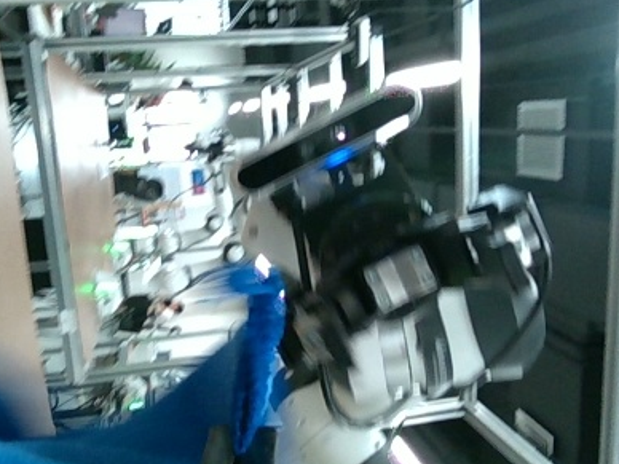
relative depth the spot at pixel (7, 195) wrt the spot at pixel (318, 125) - 106.6 cm.
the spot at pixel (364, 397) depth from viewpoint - 26.4 cm.
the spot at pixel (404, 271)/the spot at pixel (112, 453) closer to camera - The spot at pixel (112, 453).
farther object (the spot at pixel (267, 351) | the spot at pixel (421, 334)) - The spot at pixel (421, 334).
